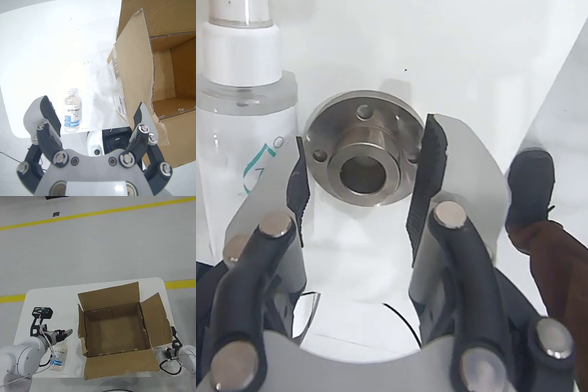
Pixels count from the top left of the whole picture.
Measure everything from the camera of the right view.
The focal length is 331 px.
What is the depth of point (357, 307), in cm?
115.9
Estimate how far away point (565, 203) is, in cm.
88.4
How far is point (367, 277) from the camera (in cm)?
19.3
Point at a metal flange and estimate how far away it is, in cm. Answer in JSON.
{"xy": [358, 148], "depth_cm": 12.3}
